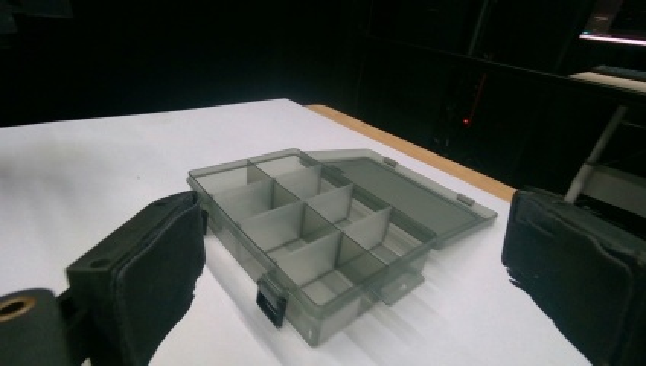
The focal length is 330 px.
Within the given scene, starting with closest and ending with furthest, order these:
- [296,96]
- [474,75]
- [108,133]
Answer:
[108,133] → [296,96] → [474,75]

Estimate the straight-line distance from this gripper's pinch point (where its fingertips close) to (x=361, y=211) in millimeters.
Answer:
224

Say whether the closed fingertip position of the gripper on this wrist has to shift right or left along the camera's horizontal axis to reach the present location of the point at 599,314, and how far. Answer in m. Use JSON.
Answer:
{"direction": "right", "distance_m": 0.044}

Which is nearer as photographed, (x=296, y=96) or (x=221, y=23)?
(x=221, y=23)

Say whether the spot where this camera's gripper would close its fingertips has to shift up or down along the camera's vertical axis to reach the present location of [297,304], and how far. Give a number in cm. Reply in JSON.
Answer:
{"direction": "down", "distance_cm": 7.0}

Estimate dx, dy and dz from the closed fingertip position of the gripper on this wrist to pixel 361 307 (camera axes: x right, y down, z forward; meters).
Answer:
(0.019, 0.082, 0.123)

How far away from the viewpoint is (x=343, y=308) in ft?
0.695

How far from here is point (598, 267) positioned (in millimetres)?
62

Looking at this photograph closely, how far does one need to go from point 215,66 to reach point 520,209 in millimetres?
1156

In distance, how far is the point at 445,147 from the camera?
6.305 feet

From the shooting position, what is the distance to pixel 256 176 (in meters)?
0.343

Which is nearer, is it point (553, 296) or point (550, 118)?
point (553, 296)

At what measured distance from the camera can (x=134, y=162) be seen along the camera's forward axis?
40.1 centimetres

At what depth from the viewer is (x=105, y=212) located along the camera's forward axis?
31.2 cm

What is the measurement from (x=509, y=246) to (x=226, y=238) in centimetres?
23.2

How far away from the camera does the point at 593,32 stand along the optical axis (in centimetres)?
129.2

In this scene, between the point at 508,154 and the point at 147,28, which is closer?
the point at 147,28

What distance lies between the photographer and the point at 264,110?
63.6 cm

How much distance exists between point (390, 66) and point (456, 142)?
0.701m

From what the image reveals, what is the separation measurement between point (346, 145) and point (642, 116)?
70.49 inches

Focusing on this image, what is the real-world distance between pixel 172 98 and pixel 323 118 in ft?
2.077

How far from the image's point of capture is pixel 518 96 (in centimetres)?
155.1

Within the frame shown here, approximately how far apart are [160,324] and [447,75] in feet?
5.376

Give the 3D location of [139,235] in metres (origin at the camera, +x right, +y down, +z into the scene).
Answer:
(-0.036, 0.010, 0.065)

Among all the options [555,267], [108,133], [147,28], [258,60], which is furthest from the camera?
[258,60]

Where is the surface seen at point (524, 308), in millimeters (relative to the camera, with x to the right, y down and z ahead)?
(165, 103, 269)

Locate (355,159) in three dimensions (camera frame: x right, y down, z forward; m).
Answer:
(0.046, -0.032, 0.460)
